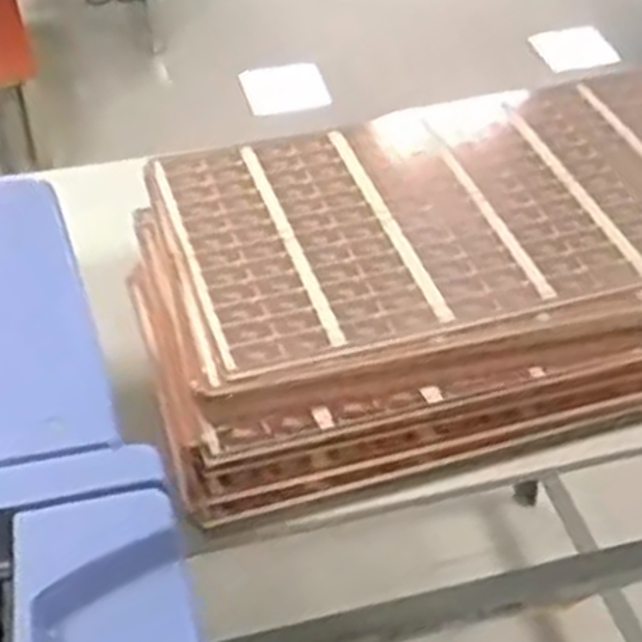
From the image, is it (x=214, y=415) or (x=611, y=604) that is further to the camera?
(x=611, y=604)

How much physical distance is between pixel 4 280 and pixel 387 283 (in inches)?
11.68

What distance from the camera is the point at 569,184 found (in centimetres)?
92.4

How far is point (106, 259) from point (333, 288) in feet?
0.917

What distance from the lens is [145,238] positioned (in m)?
0.941

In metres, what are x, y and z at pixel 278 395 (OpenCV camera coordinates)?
(-0.030, 0.054, 0.771)

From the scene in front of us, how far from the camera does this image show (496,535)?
1670mm

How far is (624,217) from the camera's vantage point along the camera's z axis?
891 millimetres

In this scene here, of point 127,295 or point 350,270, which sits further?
point 127,295

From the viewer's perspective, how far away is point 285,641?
95.5 cm

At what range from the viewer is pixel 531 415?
83.6cm

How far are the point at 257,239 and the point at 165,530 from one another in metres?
0.385

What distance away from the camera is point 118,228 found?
1.012 metres

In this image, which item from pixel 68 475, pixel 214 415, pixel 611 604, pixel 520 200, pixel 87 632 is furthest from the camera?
pixel 611 604

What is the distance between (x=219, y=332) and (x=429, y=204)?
229 millimetres

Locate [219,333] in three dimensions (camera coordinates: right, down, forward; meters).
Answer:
(-0.074, 0.009, 0.788)

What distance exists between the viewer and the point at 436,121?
3.305ft

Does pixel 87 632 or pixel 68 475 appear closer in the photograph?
pixel 87 632

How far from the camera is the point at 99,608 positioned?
50.8 cm

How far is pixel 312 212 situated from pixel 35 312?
0.321m

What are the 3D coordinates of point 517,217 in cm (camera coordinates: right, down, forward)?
(16.3, -8.6, 88.7)

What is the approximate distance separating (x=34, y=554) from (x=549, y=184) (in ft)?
1.876

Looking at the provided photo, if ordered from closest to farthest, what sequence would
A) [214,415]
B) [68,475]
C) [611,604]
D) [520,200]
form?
[68,475] < [214,415] < [520,200] < [611,604]
